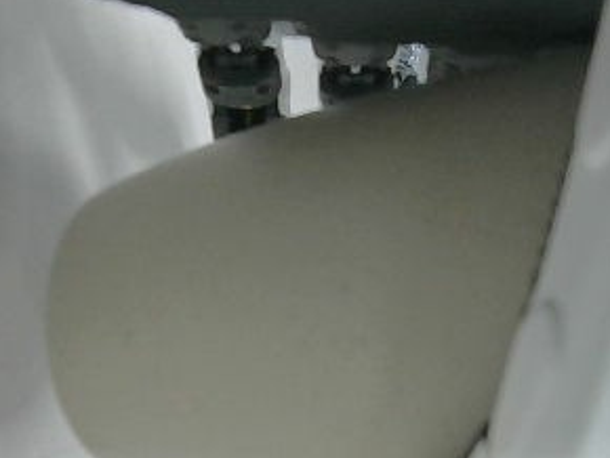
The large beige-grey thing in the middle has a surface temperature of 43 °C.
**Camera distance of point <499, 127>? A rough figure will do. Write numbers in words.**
one hundred nineteen millimetres

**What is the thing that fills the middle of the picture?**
It is a large, smooth, beige-grey surface with a rounded left edge, but it's too close to say what it is.

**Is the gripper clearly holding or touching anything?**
It's unclear from this view.

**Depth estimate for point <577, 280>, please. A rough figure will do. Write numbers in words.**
eighty-eight millimetres

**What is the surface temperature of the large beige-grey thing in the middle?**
Its surface temperature is 43 °C.

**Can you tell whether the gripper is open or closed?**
No, it isn't clear.

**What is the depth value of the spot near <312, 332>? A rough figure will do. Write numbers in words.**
one hundred twenty-three millimetres

